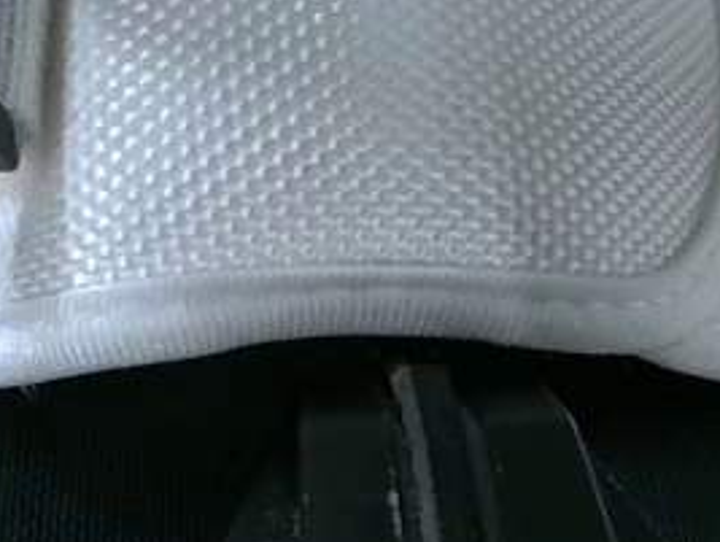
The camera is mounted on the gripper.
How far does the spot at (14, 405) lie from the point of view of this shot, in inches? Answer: 3.4 inches
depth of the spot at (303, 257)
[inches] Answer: 3.1 inches
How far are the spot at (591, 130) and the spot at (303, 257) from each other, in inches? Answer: 1.2 inches
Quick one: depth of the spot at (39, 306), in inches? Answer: 3.1 inches
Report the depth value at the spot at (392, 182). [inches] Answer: 3.2 inches
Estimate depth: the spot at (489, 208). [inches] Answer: 3.3 inches
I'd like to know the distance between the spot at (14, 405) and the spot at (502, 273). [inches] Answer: 1.6 inches
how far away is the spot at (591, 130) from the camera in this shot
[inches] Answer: 3.7 inches
